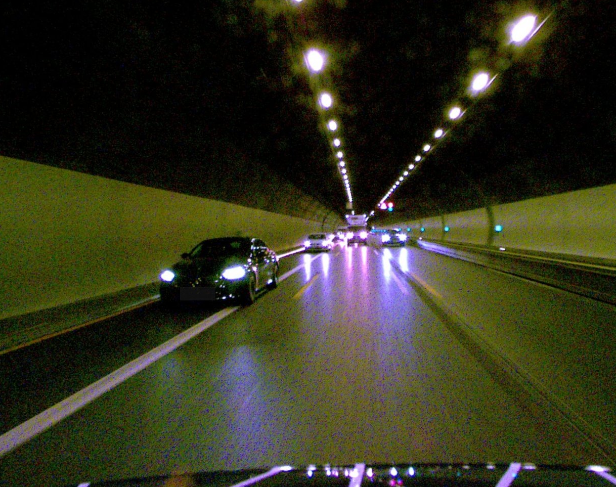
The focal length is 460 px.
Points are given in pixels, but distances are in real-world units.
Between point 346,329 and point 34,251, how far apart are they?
6.82 meters

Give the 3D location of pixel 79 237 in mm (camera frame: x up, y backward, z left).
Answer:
(142, -11781, 5361)

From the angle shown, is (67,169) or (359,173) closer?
(67,169)

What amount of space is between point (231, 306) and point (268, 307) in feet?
2.82

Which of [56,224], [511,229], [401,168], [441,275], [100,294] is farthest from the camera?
[401,168]

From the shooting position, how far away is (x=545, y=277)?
36.3 ft

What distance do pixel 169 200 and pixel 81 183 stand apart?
16.4ft

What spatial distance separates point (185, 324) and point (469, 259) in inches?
550

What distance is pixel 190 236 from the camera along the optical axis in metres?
18.8

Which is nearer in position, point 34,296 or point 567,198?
point 34,296

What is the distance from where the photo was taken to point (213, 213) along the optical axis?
69.8 feet

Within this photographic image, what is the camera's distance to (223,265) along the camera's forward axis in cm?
1038

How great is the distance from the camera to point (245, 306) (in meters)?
10.1

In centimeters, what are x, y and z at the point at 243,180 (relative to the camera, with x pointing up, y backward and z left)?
(320, -2379, 308)

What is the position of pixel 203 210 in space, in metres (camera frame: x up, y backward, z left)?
(1.38, -20.03, 4.23)

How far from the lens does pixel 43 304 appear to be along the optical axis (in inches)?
400

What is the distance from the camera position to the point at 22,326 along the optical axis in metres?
9.09

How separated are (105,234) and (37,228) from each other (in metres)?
2.49

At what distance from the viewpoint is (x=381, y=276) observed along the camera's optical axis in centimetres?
1588

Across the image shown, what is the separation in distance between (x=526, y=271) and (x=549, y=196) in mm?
12540

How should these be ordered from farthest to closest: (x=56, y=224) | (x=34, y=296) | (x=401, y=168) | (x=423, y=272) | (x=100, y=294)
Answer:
1. (x=401, y=168)
2. (x=423, y=272)
3. (x=100, y=294)
4. (x=56, y=224)
5. (x=34, y=296)

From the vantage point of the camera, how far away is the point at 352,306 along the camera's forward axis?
32.8 feet

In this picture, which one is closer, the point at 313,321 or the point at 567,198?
the point at 313,321
